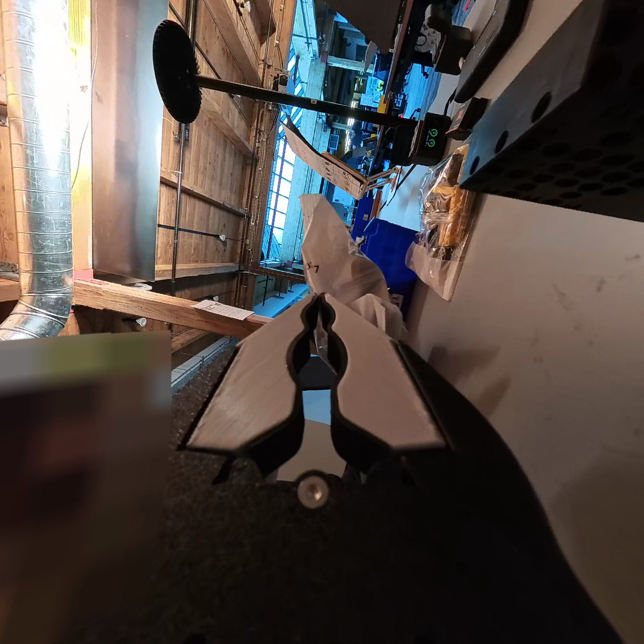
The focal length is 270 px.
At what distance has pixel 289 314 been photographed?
0.11 meters

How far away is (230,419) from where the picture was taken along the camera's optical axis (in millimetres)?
71

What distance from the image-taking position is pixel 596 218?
163mm

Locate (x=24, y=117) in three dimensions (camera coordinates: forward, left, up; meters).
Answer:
(1.501, 1.654, 1.136)

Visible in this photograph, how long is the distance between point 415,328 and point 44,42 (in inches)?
96.53

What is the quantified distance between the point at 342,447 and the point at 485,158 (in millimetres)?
105

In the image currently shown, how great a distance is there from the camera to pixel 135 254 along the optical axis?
2.27m

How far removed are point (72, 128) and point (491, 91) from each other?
2.70 metres

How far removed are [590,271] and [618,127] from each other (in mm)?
131

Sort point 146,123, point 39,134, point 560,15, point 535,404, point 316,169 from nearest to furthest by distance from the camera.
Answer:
point 535,404 < point 560,15 < point 316,169 < point 39,134 < point 146,123

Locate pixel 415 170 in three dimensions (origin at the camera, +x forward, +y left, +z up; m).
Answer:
(0.857, -0.295, 0.482)

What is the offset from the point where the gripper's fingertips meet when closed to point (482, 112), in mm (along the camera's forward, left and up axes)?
(209, -215, 266)

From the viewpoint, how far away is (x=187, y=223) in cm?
442.0

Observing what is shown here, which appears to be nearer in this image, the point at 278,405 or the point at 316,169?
the point at 278,405

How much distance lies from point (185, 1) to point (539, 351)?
525.1 cm

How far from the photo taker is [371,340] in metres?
0.10

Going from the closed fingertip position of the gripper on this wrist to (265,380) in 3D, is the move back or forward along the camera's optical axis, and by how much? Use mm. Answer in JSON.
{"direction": "back", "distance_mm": 70}

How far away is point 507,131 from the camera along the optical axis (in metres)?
0.08

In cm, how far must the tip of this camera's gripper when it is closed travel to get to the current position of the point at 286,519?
11.6

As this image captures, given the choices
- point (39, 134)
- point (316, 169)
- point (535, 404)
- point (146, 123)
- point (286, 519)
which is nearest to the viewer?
point (286, 519)

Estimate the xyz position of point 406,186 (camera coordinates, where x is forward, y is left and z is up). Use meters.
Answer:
(0.934, -0.293, 0.467)

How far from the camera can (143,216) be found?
7.251ft

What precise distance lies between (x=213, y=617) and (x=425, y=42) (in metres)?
3.73

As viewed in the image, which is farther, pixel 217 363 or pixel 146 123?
pixel 146 123

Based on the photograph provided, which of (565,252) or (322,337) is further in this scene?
(565,252)

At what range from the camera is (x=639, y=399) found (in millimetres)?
122

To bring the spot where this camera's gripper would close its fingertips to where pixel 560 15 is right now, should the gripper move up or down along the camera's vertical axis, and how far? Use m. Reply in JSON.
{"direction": "up", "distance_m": 0.258}
